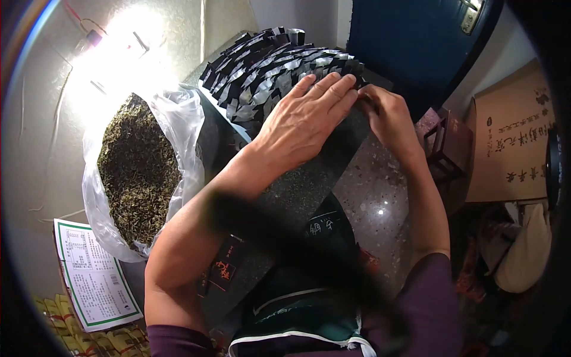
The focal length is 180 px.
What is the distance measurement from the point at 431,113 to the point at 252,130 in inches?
61.03

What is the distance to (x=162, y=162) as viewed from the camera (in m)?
0.33

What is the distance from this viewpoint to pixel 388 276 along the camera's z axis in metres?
0.85

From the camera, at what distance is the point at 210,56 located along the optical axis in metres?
0.54

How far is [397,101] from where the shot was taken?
0.20 m

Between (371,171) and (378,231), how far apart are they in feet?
1.22

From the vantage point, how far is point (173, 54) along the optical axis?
16.61 inches

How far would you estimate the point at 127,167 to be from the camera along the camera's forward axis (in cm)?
31.3

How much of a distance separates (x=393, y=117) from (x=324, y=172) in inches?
7.07

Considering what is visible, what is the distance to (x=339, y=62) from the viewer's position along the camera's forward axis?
263mm

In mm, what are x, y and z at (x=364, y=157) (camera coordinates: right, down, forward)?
(513, -86, 1060)

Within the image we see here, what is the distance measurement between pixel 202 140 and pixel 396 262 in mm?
1193

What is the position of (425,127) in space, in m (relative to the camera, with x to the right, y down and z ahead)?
(1.118, -0.339, 1.077)

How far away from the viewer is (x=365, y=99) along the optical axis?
0.834ft

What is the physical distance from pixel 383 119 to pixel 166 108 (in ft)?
1.07

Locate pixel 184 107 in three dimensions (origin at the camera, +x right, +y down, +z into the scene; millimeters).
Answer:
(-156, -100, 245)

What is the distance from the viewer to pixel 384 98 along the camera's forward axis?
213 mm

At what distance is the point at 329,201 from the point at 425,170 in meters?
0.29
